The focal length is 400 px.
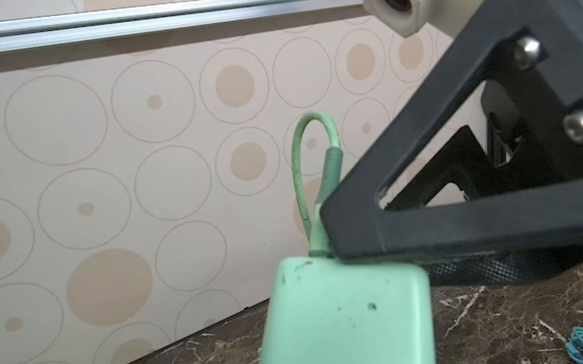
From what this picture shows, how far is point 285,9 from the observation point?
573 millimetres

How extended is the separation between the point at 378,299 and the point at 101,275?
58.5cm

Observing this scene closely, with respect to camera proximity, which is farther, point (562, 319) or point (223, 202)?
point (223, 202)

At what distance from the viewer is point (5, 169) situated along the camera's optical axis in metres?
0.529

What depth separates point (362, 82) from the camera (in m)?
0.696

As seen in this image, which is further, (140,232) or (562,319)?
(140,232)

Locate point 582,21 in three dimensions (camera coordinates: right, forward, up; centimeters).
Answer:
(7.1, 8.8, 3.6)

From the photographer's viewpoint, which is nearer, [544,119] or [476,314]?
[544,119]

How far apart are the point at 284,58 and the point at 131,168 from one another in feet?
0.870

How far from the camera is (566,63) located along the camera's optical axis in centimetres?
8.8

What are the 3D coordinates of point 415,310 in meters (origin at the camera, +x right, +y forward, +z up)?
(0.030, 0.094, -0.028)

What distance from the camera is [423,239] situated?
9.7cm

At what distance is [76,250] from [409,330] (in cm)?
58.2

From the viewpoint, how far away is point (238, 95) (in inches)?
24.30

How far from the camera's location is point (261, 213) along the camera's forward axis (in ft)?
2.234

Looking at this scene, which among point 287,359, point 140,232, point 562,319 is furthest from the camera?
point 140,232

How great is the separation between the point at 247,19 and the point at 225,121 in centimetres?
14.3

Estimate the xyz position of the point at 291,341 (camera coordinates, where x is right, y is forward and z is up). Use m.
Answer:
(0.001, 0.094, -0.033)

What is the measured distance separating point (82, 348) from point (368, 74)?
1.904 feet

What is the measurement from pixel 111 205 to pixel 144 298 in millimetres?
141

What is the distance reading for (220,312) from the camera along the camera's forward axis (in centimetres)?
68.8

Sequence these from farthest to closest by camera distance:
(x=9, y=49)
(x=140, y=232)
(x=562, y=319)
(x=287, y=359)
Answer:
(x=140, y=232), (x=562, y=319), (x=9, y=49), (x=287, y=359)

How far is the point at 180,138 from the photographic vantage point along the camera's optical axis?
1.968 ft
